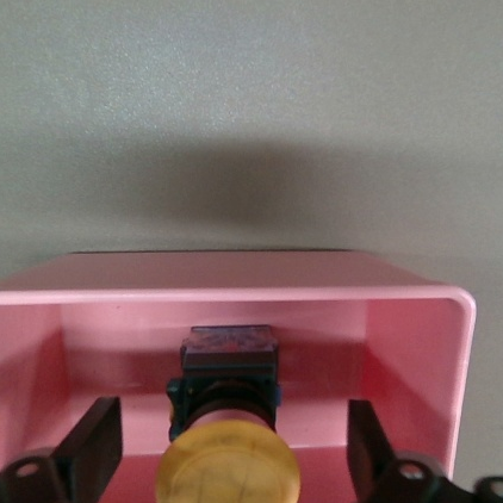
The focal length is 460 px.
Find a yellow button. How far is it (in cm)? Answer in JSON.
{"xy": [227, 474], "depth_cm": 11.6}
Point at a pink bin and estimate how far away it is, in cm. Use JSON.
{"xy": [23, 348], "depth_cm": 15.3}
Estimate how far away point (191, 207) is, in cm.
18.3
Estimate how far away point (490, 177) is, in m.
0.192
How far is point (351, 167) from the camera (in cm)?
18.5
